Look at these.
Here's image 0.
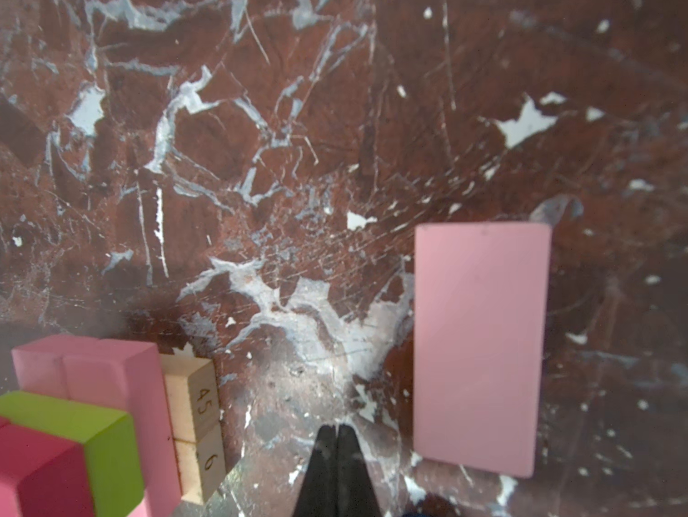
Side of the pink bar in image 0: right.
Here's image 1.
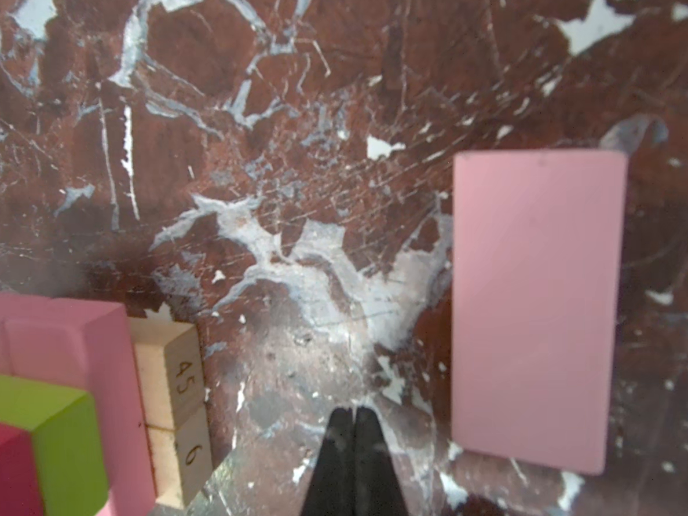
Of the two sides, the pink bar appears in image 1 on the right.
